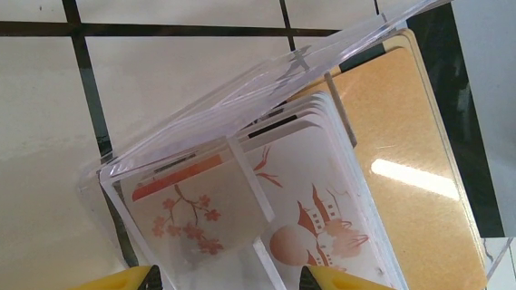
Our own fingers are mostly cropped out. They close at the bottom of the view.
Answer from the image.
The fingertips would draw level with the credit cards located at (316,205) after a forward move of 0.7 cm.
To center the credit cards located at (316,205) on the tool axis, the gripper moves 2.2 cm right and 2.0 cm up.
